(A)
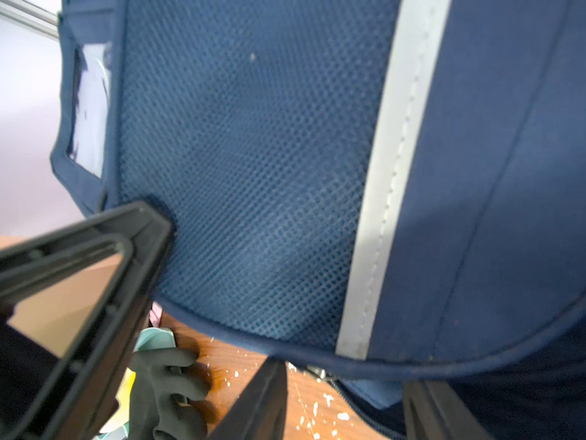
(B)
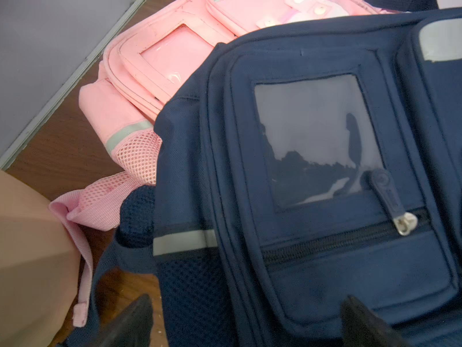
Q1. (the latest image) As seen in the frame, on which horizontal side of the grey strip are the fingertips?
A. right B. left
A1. B

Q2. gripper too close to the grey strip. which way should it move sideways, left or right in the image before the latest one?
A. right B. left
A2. B

